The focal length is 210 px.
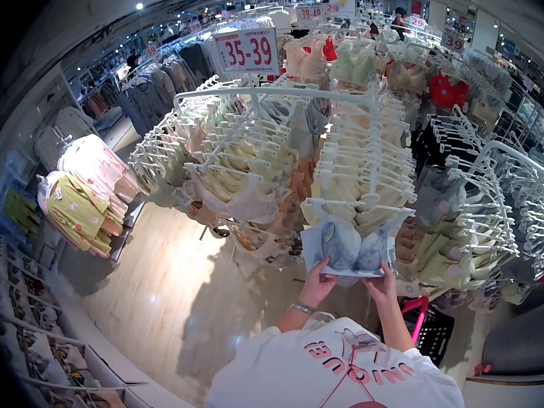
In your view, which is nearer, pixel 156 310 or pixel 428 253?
pixel 428 253

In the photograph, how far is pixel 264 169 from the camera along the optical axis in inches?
23.04

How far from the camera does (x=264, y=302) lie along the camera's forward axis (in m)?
1.425

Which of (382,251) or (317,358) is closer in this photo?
(317,358)

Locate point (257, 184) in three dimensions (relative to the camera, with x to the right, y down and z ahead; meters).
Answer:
(-0.038, -0.050, 0.555)

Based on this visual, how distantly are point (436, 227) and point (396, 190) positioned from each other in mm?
214

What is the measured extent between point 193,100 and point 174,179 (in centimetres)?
40.4

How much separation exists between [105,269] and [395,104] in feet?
9.616

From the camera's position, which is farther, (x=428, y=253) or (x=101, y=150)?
(x=101, y=150)

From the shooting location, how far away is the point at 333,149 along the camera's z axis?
0.549 m

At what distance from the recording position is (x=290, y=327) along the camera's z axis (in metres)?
0.448

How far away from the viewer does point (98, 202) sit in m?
1.339

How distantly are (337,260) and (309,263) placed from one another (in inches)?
3.33

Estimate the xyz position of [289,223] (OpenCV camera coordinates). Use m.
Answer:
(0.080, 0.089, 0.951)

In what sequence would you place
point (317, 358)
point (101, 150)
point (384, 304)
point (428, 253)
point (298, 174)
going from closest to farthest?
point (317, 358) → point (384, 304) → point (428, 253) → point (298, 174) → point (101, 150)

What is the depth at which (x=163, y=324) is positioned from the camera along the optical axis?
1.395 m

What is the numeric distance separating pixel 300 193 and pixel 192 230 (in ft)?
4.167

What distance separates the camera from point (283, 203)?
0.896m

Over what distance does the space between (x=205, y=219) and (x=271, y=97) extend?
0.683m

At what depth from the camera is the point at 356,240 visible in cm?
47.5

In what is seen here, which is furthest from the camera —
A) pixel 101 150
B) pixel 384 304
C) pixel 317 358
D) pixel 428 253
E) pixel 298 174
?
pixel 101 150

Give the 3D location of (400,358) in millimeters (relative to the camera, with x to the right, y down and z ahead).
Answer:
(220, 275, 241)

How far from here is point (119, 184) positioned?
1737 millimetres
